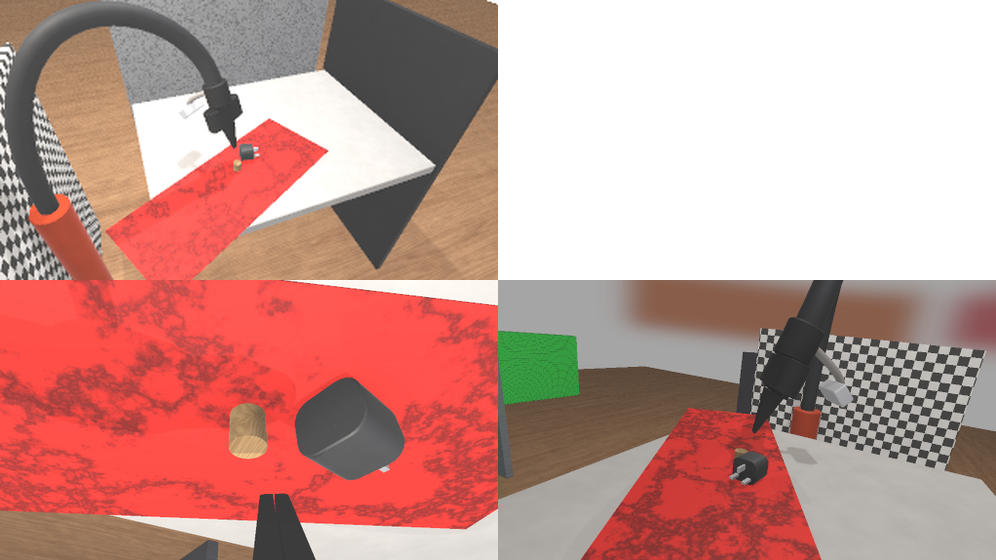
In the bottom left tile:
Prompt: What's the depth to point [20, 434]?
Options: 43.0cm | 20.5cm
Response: 20.5cm

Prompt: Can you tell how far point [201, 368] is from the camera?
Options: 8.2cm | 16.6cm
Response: 16.6cm

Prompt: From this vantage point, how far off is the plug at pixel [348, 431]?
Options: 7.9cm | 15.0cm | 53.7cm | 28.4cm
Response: 15.0cm

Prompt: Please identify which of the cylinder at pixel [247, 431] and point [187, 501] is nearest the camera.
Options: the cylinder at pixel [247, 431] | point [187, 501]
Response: the cylinder at pixel [247, 431]

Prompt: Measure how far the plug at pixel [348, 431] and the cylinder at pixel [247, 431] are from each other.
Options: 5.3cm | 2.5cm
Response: 5.3cm

